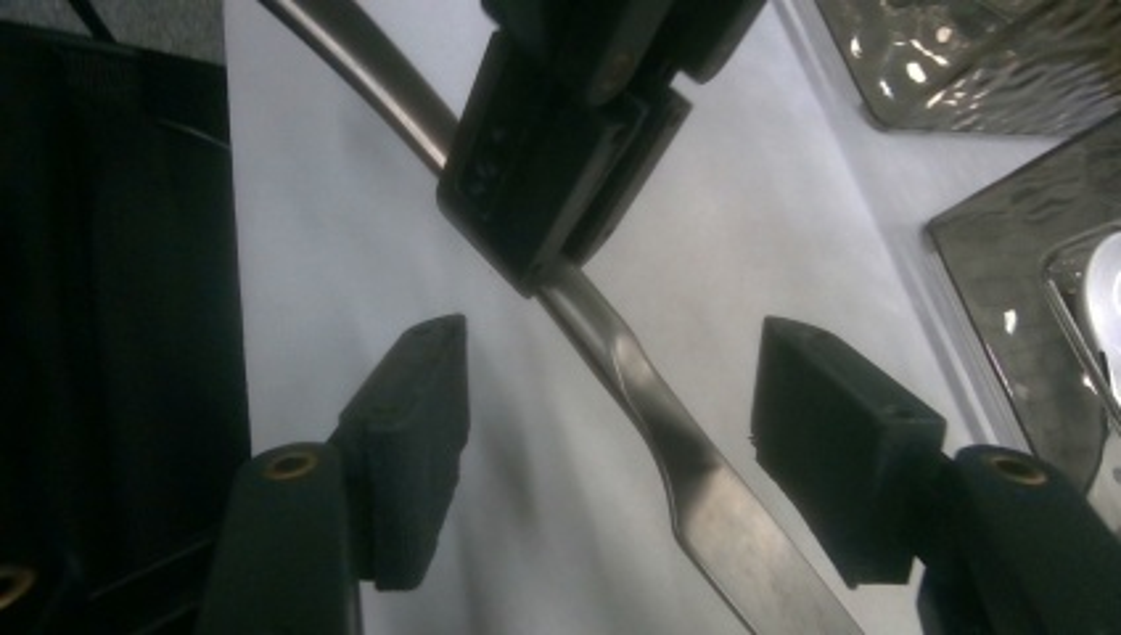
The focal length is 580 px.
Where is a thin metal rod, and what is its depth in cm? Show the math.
Pixel: (403, 101)
Edges: (352, 84), (393, 43)
Apparent size = sqrt((393 - 352)**2 + (84 - 43)**2) = 58 px
Actual size ~ 1.1 cm
Distance = focal length * actual size / apparent size = 580 * 1.1 / 58 = 11.0 cm
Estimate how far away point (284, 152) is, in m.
0.144
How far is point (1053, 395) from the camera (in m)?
0.197
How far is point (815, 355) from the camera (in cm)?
8.2
